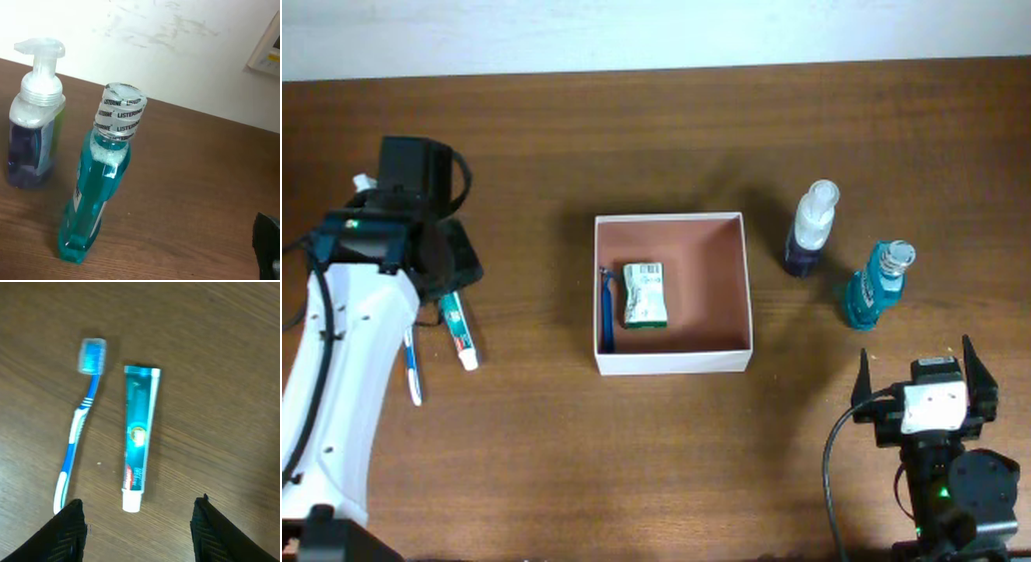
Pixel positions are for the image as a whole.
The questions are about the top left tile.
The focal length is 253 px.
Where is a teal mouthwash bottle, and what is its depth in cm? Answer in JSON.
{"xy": [99, 187], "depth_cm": 19.0}
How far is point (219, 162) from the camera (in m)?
0.48
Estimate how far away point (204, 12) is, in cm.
52.6
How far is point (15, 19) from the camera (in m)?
0.53
